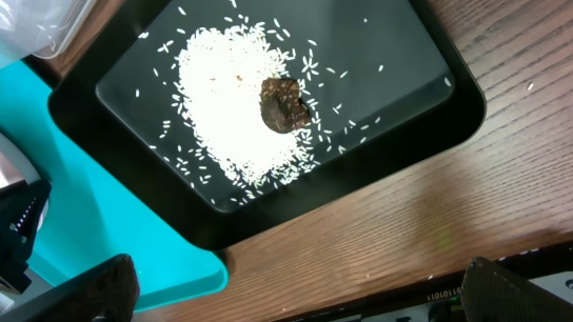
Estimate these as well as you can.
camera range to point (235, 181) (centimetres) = 32.1
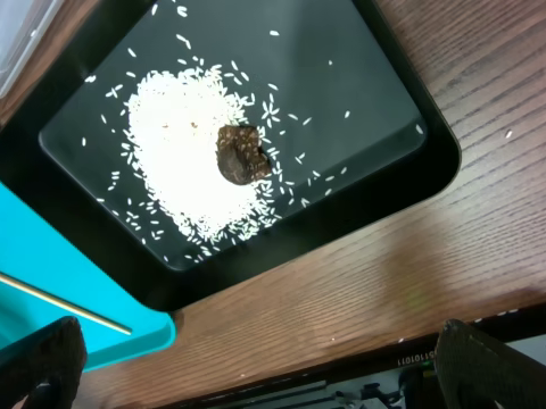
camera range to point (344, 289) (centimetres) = 32.1
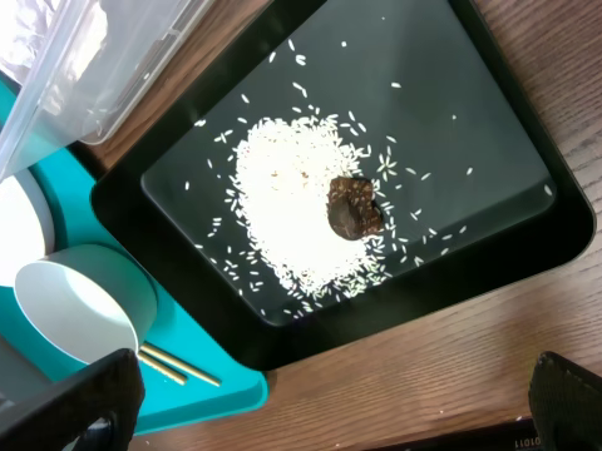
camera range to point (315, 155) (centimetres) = 25.9
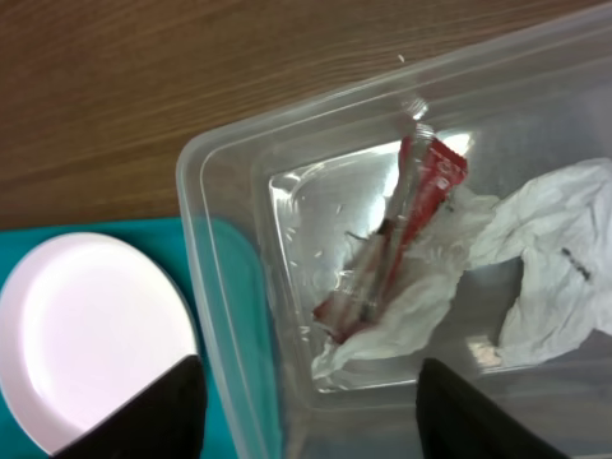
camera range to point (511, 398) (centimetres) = 26.5
